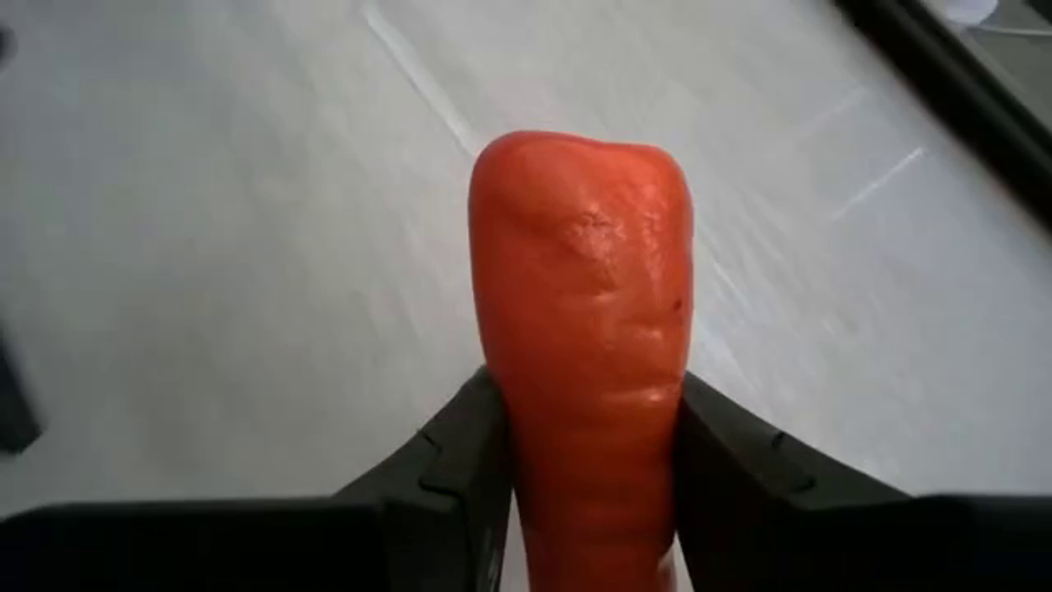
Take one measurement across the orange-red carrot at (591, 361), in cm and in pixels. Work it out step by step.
Physical size ≈ 3.3 cm
Edges: (487, 361), (686, 361)
Size in pixels = 686 - 487 = 199 px
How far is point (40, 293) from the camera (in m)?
0.247
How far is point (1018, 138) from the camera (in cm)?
25.7
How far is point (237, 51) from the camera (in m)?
0.277
